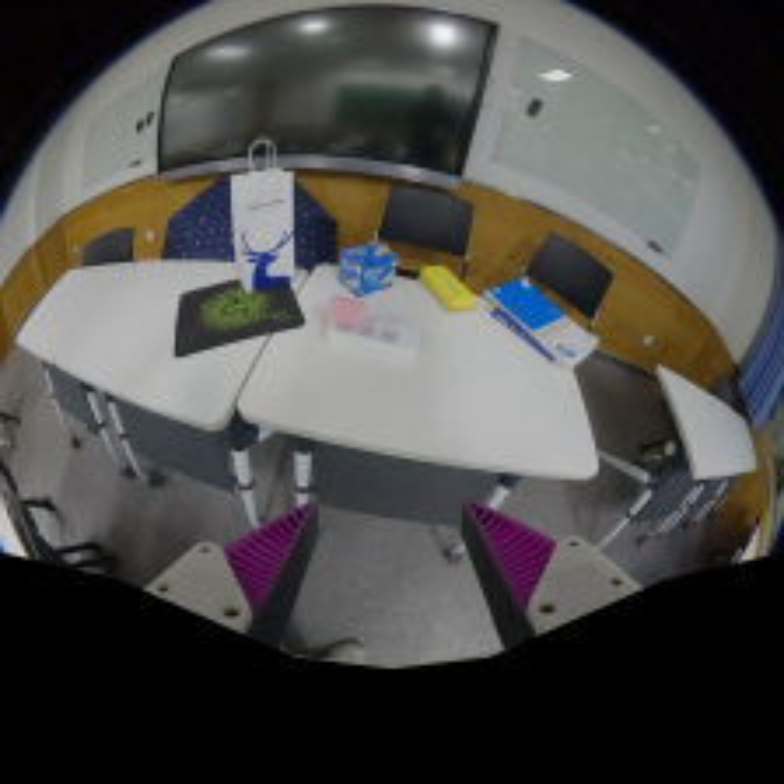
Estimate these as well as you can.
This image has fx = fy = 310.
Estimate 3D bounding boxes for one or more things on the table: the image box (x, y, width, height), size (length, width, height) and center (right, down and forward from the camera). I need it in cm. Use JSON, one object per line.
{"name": "white power strip", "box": [326, 322, 94, 38], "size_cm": [18.1, 7.3, 3.2], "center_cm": [-4.0, -10.2, 59.6]}

